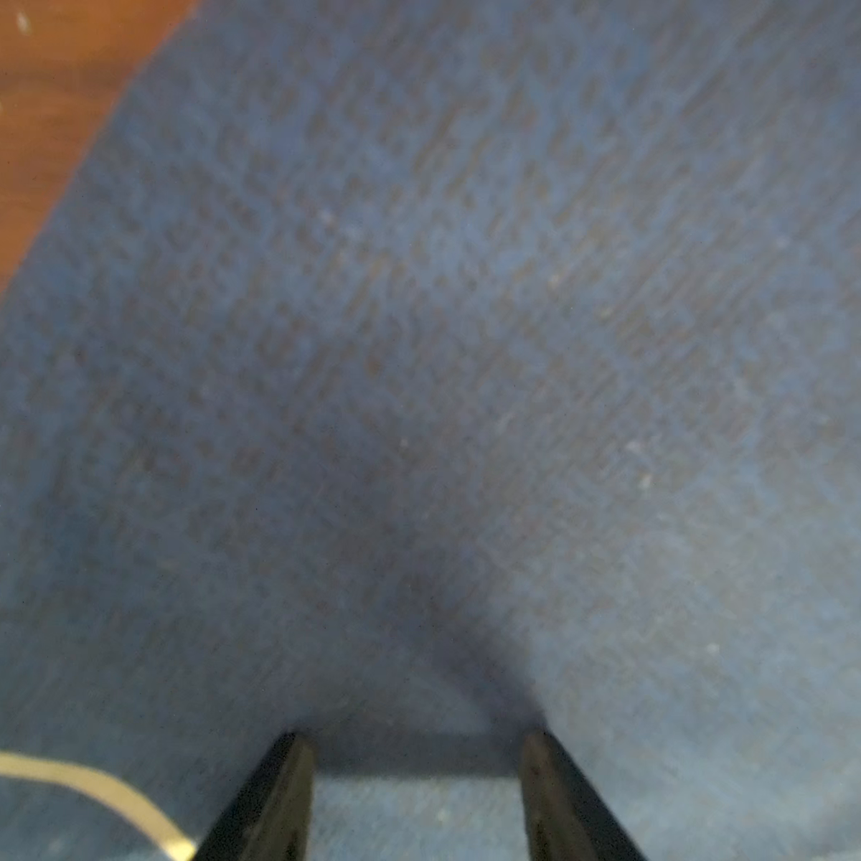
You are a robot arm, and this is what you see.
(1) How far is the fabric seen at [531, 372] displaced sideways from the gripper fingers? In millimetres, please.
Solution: Right 17 millimetres
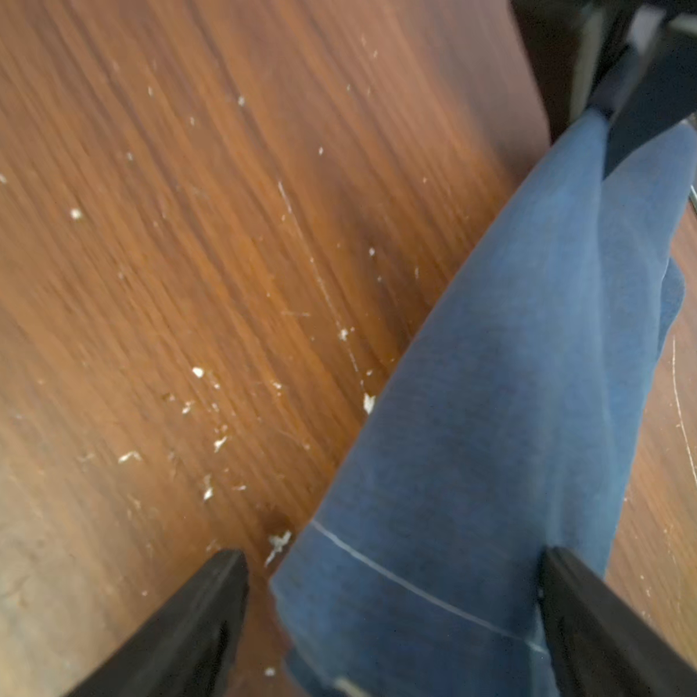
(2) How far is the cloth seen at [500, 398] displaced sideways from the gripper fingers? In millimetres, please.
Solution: Right 34 millimetres
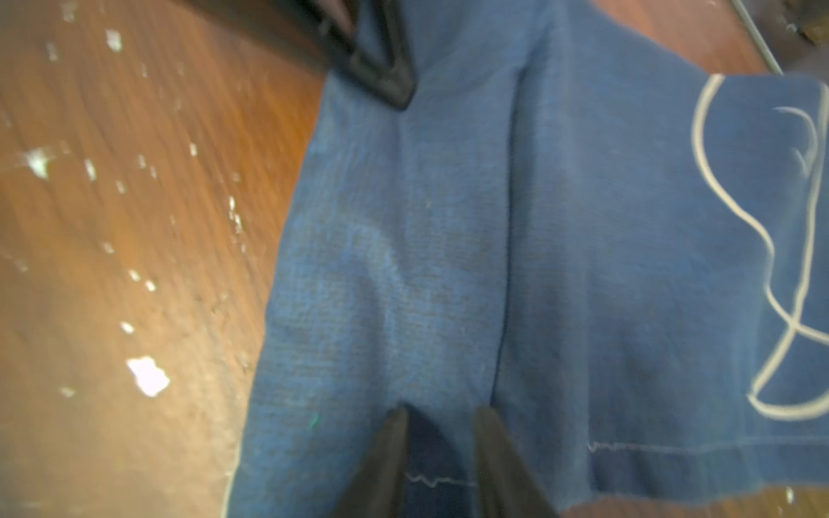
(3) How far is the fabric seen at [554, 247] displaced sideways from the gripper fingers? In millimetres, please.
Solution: Right 55 millimetres
